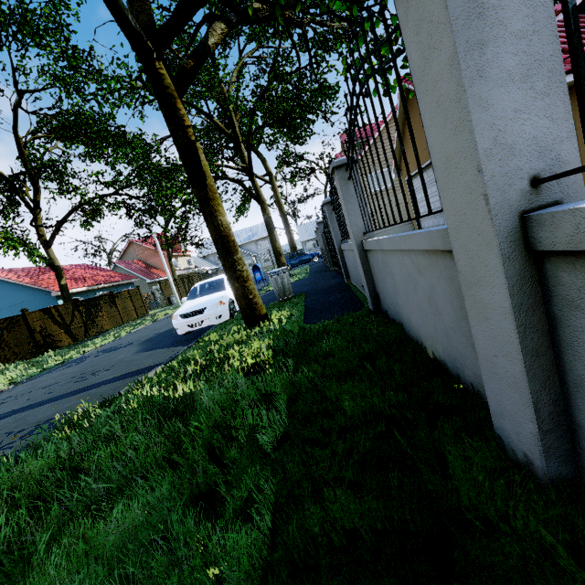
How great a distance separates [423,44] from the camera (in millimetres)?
1256

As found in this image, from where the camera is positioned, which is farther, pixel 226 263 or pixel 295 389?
pixel 226 263

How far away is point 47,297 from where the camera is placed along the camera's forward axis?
74.2ft

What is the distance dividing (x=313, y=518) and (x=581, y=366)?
53.3 inches

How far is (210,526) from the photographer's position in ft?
4.88

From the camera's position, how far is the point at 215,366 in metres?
4.05

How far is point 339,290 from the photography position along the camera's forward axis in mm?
7789

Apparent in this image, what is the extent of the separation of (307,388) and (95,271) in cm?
3495

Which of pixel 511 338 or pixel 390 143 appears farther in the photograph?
pixel 390 143

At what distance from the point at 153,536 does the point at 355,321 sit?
3874 mm

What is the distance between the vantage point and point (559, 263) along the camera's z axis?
1.04 metres

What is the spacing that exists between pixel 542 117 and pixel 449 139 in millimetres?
309

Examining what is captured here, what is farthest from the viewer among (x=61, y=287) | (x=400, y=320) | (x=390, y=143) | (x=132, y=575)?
(x=61, y=287)

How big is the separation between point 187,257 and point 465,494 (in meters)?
48.8

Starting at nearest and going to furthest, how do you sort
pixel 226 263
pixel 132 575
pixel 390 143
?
pixel 132 575
pixel 390 143
pixel 226 263

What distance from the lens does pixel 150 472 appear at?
208cm

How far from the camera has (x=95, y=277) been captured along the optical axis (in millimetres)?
28047

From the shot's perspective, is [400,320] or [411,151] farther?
[411,151]

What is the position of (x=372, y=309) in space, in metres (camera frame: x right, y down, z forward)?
(1.37, 0.29, 5.02)

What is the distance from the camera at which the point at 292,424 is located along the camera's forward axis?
8.06 feet

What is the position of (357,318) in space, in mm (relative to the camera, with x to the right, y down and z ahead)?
(1105, 440, 4945)

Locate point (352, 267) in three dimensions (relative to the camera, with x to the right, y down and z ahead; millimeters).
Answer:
(1476, -620, 7211)

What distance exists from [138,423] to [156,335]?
27.8 ft
